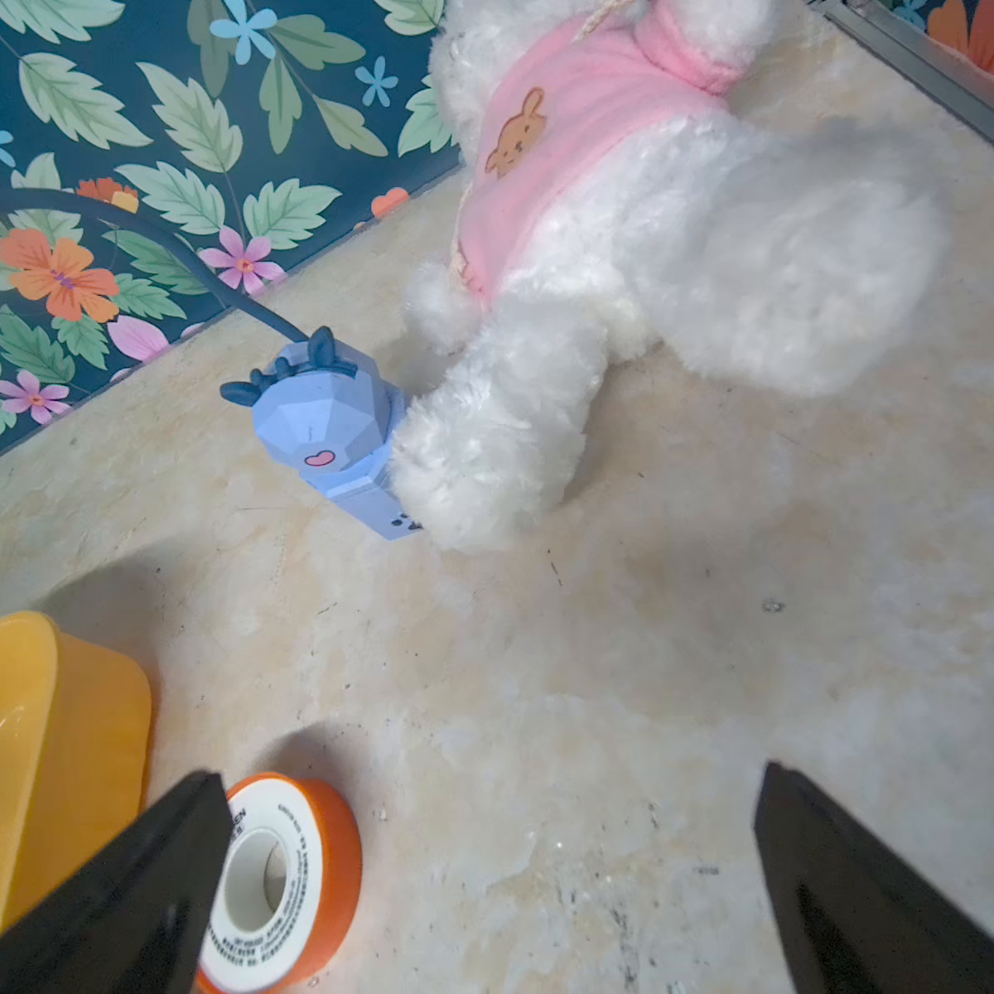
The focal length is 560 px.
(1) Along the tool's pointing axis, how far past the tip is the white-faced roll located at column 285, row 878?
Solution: about 7.6 cm
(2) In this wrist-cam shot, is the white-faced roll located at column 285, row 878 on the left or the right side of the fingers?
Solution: left
